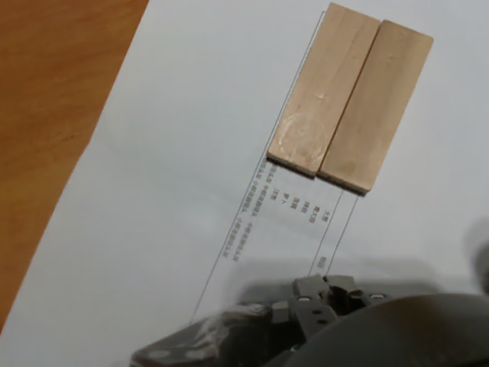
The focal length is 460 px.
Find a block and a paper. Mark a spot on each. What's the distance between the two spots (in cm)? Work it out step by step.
Block: at (345, 35), depth ≈ 21.0 cm
Paper: at (132, 273), depth ≈ 21.9 cm
Gap in the image plane ≈ 14.8 cm
Depth gap = 21.9 − 21.0 = 0.9 cm
Distance = √(gap in the image plane² + depth gap²) = √(14.8² + 0.9²) = 14.8 cm
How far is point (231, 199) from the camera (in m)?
0.221
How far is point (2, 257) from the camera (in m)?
0.223
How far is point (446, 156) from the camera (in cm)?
21.7
